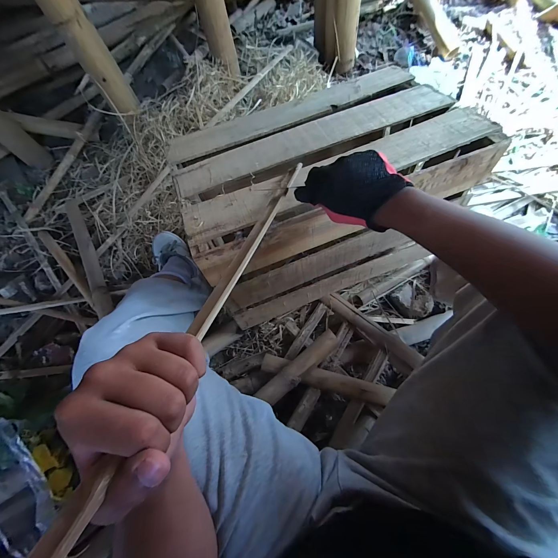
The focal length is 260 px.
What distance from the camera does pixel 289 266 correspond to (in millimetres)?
538

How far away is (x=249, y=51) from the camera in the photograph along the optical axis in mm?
1068

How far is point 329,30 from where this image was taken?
3.670 ft

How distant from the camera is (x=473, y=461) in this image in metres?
0.303

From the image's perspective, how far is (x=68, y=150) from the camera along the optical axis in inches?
42.71

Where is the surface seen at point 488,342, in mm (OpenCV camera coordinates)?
(255, 78, 316)

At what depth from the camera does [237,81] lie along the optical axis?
103.9 centimetres

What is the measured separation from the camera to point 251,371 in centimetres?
67.9

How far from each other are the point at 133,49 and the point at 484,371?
1.671m

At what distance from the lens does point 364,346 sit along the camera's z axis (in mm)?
678

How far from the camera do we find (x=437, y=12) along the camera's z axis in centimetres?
120.8

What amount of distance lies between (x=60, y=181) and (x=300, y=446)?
51.50 inches

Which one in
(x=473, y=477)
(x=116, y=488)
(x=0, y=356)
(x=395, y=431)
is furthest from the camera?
(x=0, y=356)

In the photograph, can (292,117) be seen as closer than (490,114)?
Yes

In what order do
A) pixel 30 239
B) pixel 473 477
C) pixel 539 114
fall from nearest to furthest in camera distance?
pixel 473 477 < pixel 30 239 < pixel 539 114

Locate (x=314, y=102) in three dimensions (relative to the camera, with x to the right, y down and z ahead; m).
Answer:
(0.080, -0.405, 0.594)

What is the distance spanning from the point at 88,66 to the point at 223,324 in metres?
0.923

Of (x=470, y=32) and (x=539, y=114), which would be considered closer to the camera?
(x=539, y=114)

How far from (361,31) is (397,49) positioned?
228mm

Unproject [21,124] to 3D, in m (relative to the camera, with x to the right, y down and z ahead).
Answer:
(-1.010, -0.605, 1.014)

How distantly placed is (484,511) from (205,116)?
1.191 meters

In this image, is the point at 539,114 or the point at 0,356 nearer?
the point at 0,356

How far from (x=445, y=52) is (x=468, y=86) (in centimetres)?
21.1
